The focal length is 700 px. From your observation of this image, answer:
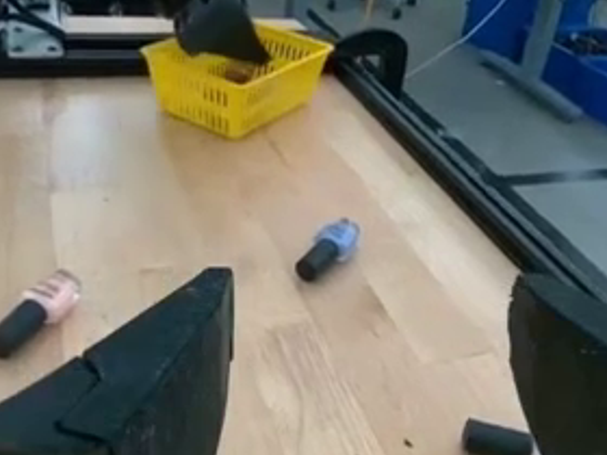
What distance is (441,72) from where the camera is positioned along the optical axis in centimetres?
327.1

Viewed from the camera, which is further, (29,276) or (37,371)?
(29,276)

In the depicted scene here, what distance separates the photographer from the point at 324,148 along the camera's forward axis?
1.965 feet

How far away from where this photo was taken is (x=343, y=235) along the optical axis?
46.6 cm

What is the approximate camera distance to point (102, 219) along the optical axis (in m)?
0.47

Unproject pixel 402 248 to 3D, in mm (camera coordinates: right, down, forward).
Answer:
(67, 13, 486)

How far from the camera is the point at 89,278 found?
41.7cm

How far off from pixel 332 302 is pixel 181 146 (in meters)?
0.21

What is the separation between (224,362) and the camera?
3.86 inches

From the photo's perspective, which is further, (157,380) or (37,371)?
(37,371)

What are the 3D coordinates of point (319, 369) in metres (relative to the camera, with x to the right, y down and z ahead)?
(0.008, 0.075, 0.380)

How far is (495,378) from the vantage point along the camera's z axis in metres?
0.39

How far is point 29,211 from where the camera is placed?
467 mm

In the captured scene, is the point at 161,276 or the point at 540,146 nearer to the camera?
the point at 161,276

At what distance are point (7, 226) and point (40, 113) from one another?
0.17m

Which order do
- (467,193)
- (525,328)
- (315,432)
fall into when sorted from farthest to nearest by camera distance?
(467,193) > (315,432) > (525,328)

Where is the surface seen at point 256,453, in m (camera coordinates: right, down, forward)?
(-0.022, 0.104, 0.330)

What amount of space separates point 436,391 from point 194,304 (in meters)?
0.31

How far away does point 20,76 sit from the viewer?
0.64m

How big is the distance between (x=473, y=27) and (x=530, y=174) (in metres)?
1.21

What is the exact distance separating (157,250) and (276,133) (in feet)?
0.66

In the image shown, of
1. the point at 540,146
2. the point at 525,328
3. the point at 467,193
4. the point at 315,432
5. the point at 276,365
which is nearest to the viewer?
the point at 525,328

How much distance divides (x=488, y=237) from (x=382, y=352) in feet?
0.51
